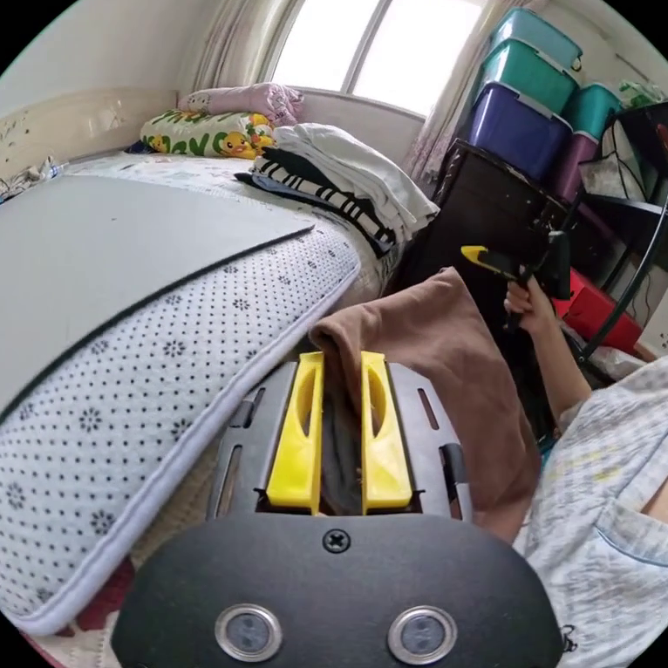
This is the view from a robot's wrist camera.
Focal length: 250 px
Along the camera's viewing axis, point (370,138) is 61.6 inches out.
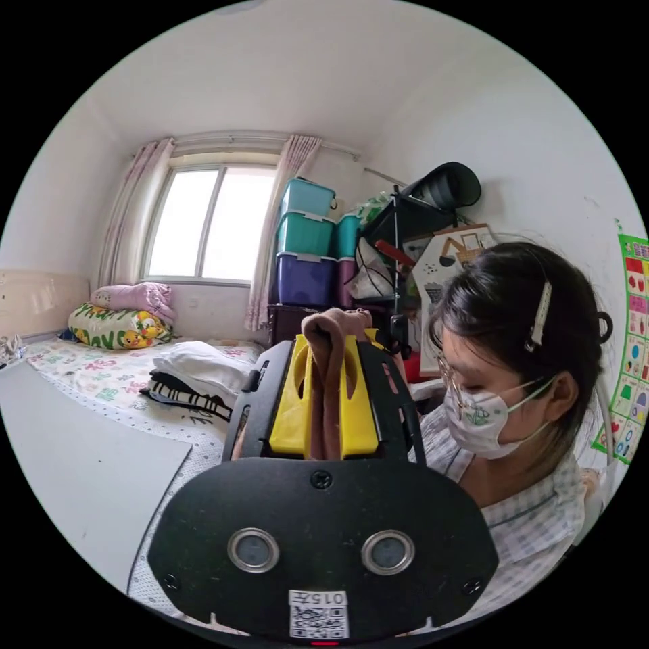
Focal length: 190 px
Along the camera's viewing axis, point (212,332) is 76.9 inches out.
